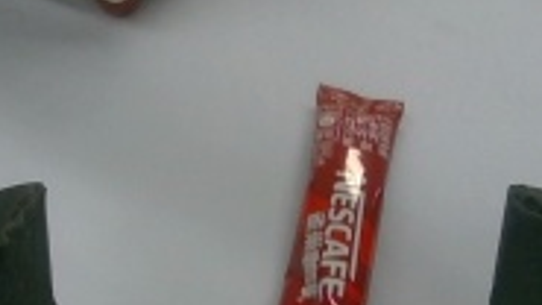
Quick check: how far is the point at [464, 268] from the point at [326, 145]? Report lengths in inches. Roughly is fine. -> 2 inches.
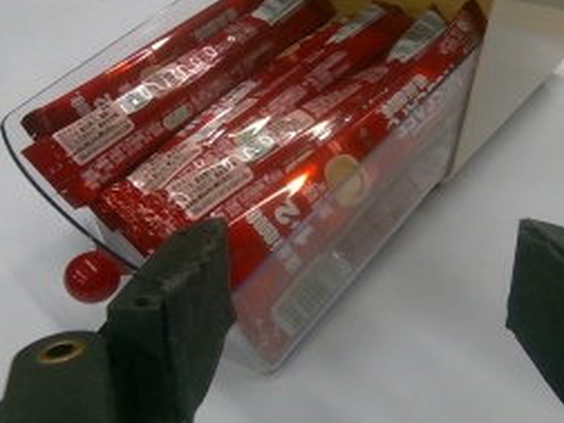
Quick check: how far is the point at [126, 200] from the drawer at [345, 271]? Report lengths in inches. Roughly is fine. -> 3 inches.
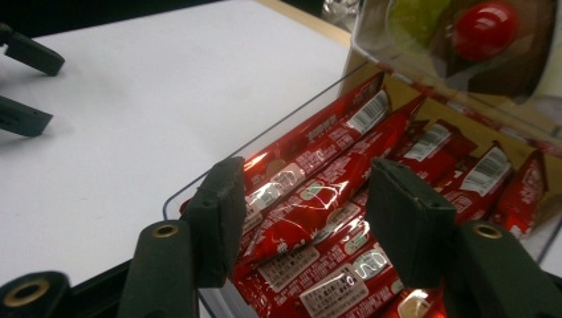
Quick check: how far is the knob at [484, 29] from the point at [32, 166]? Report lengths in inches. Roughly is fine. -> 11 inches.
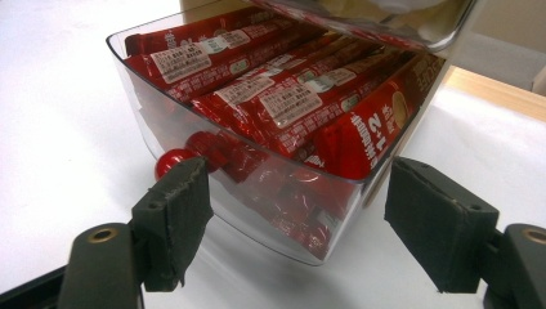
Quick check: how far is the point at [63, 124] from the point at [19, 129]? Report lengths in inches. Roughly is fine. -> 1 inch.
